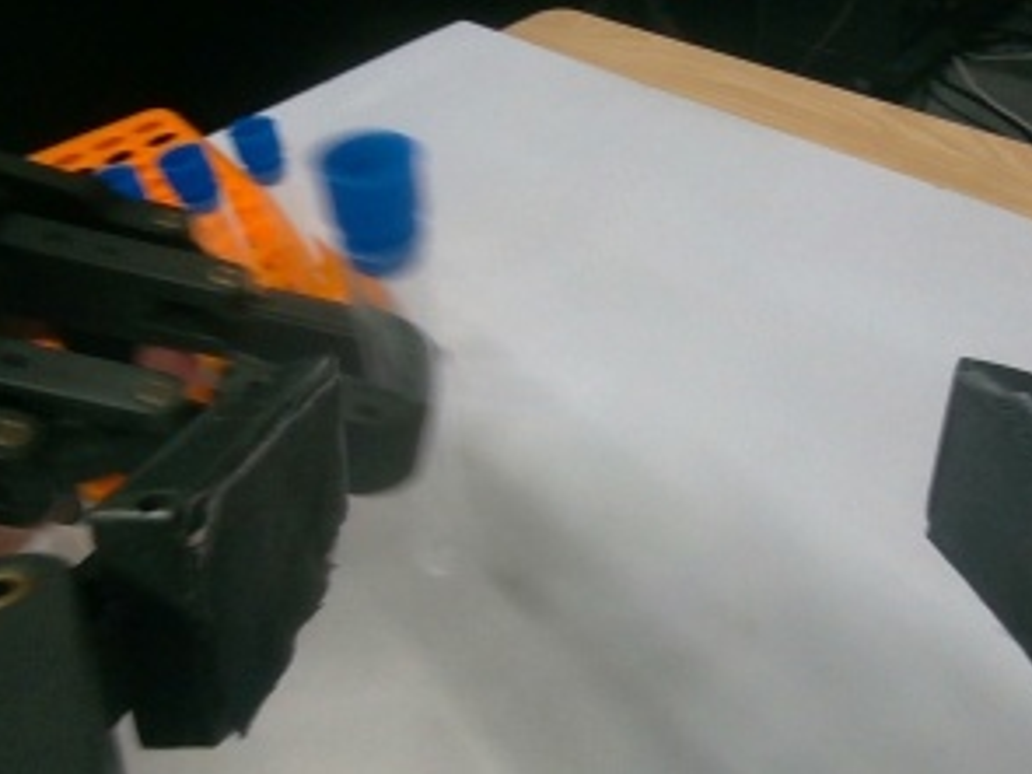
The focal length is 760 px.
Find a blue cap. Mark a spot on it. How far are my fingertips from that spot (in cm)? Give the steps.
Where the fingertips would meet: pixel (622, 404), depth ≈ 11.2 cm
Blue cap: pixel (365, 166), depth ≈ 12.0 cm
Forward = object depth − fingertip depth = 12.0 − 11.2 = 0.8 cm
Right of the fingertips ≈ -4.0 cm
Down from the fingertips ≈ -3.7 cm
Total distance = √(forward² + right² + down²) = √(0.8² + (-4.0)² + (-3.7)²) = 5.5 cm
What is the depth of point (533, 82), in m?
0.51
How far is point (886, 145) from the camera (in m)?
0.44
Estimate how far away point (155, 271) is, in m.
0.16
